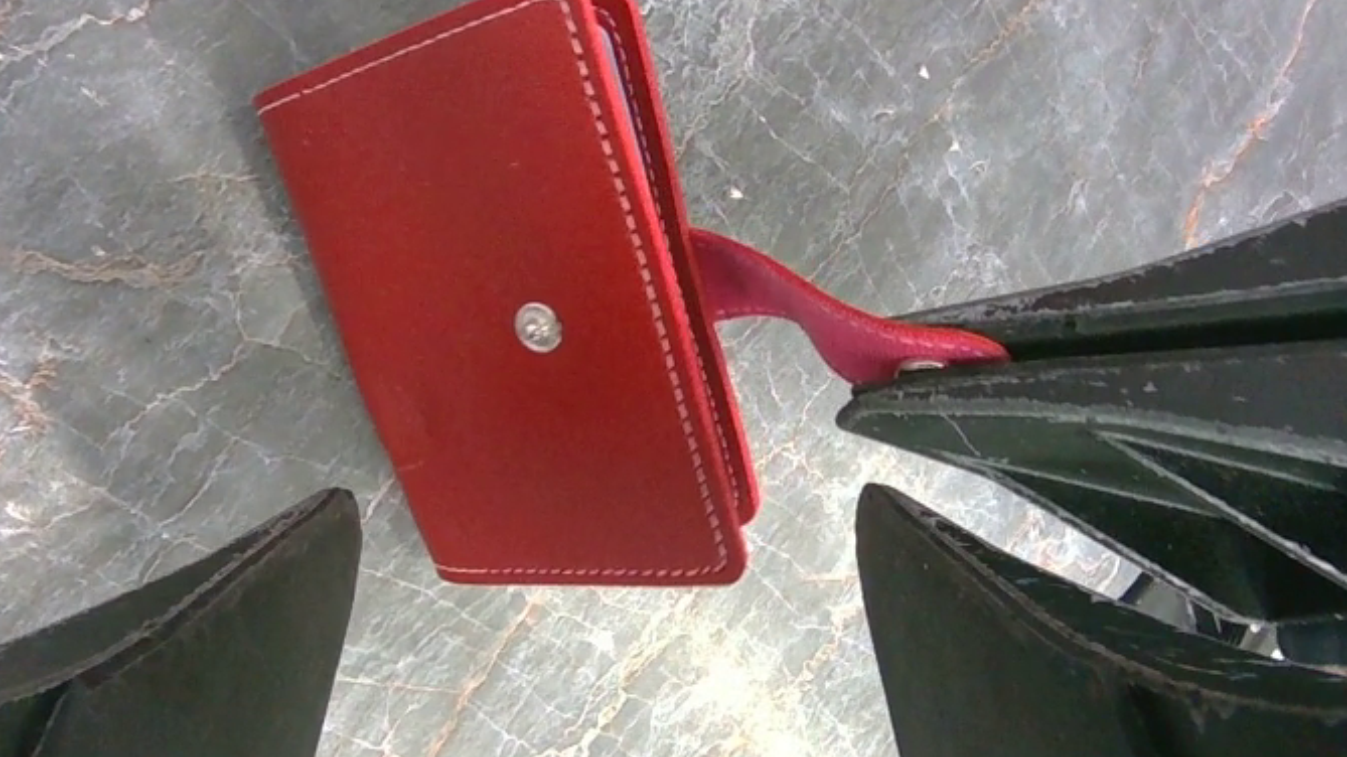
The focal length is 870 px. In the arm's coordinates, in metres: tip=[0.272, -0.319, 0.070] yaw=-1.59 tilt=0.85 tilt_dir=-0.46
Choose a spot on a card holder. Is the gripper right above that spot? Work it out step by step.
Card holder: pixel (522, 274)
Spot straight below the gripper: (559, 484)
Error right in the picture ≈ -0.010 m
Error up in the picture ≈ 0.039 m
Picture right, in the arm's axes = (cos(yaw), sin(yaw)) = (cos(-1.59), sin(-1.59)) = (-0.019, -1.000)
Picture up, in the arm's axes = (-sin(yaw), cos(yaw)) = (1.000, -0.019)
Move = error right × picture right + error up × picture up = -0.010 × (-0.019, -1.000) + 0.039 × (1.000, -0.019) = (0.039, 0.009) m
New position = tip + move = (0.272, -0.319) + (0.039, 0.009) = (0.311, -0.310) m
Distance to move = √(0.039² + 0.009²) = 0.040 m
Lined up (within 0.02 m)? 0.040 ≥ 0.02, so no
